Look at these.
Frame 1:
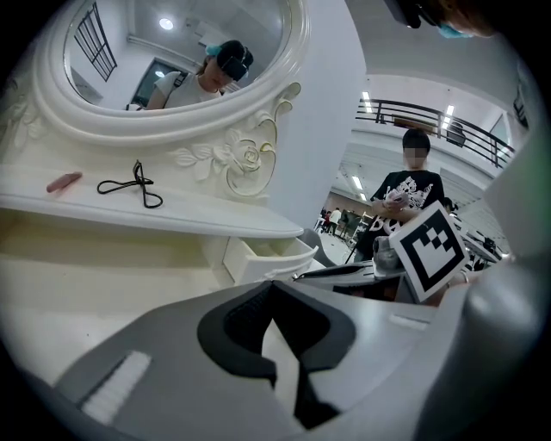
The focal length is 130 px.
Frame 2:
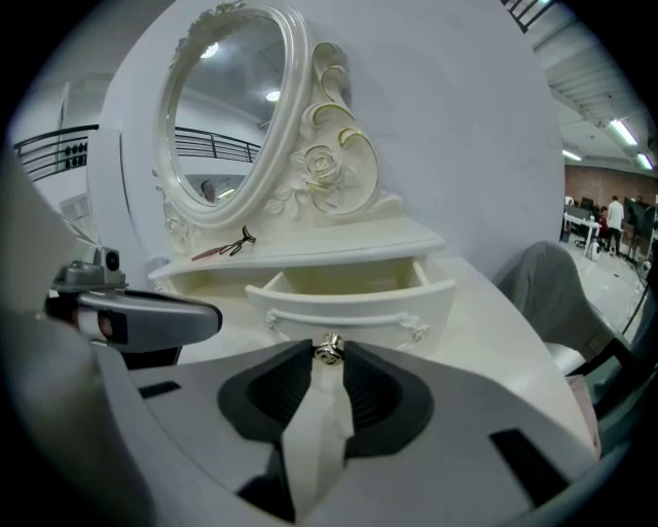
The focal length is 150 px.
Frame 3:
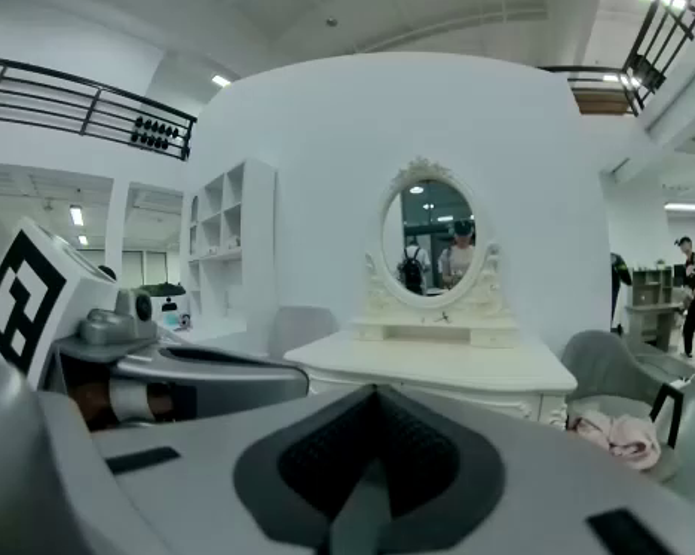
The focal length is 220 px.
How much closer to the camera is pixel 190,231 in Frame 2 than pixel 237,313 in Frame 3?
1374 mm
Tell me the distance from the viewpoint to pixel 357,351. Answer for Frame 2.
85 mm
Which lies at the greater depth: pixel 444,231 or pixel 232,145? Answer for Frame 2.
pixel 232,145
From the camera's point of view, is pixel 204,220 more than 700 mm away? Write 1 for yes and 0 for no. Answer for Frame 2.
0
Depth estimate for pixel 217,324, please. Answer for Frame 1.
49 mm
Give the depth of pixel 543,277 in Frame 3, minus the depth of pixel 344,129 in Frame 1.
166 mm
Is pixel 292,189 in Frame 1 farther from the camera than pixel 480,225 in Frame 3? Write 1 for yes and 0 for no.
0
